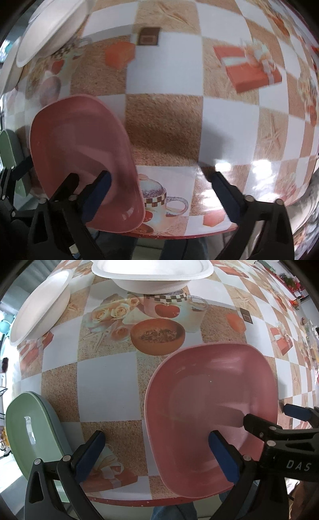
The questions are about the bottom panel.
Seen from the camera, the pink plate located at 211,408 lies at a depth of eleven centimetres.
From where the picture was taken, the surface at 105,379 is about eleven centimetres away.
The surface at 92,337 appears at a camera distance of eleven centimetres.
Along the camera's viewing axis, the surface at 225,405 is eleven centimetres out.
